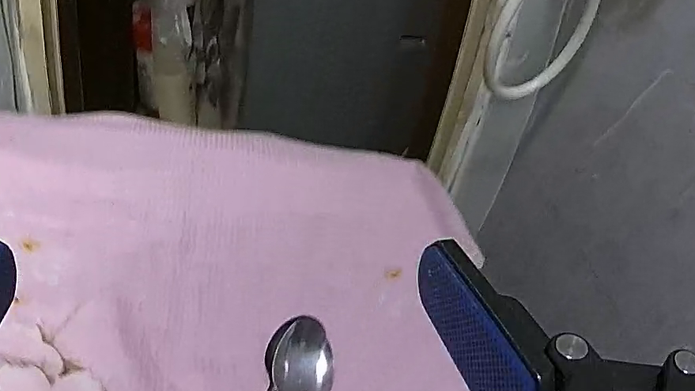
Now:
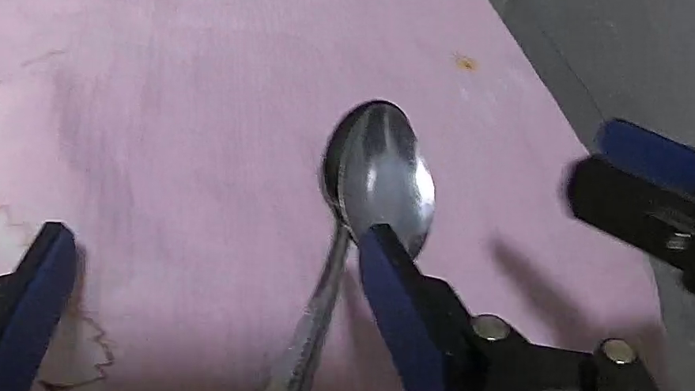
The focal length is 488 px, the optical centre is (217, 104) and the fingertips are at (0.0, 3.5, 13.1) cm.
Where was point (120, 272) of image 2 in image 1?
out of view
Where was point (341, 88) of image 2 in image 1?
[291, 301]
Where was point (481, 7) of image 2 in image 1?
[418, 220]
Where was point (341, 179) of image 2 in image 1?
[274, 361]
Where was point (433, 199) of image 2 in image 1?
[329, 375]
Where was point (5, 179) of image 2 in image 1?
[89, 355]
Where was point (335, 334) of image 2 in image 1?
out of view
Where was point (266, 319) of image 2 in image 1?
out of view
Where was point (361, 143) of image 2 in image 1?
[288, 341]
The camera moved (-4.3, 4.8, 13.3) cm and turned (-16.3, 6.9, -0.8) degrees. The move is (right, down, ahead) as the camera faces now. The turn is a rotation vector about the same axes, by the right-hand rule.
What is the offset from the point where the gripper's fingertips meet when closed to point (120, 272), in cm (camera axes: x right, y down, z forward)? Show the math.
In image 1: out of view, so can't triangulate
Depth by eye ≈ 13.0 cm
Right of the camera ≈ -2.7 cm
Down from the camera ≈ 4.7 cm
Offset = (right, down, depth) − fingertips = (-2.7, 4.7, 13.0) − (0.0, 3.5, 13.1) = (-2.7, 1.2, -0.1) cm
If I closed now, would that point be between the fingertips? maybe
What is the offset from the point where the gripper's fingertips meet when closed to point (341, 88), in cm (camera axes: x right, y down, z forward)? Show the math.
In image 1: (291, 301)
Lens distortion: significant, but it mostly cancels in the depth
With the camera's turn undone = (291, 301) rotated by (16.3, -6.9, 0.8) degrees = (227, 152)
Shift in x = 227 − 341 = -114 px
Pixels from centre = 227 − 217 = 10 px
Depth = (focal length × move right − pixels from centre × move ahead) ÷ shift = (488 × (-4.3) − 10 × 13.3) ÷ (-114) = (-2098.4 − 133) ÷ (-114) = -2231.4 ÷ (-114) = 19.6 cm
Right of the camera = (x − centre x) × depth ÷ focal length = (341 − 217) × 19.6 ÷ 488 = 5.0 cm
Down from the camera = (y − centre y) × depth ÷ focal length = (88 − 104) × 19.6 ÷ 488 = -0.6 cm
Offset = (right, down, depth) − fingertips = (5.0, -0.6, 19.6) − (0.0, 3.5, 13.1) = (5.0, -4.1, 6.5) cm
If I closed now, would that point be between the fingertips? no
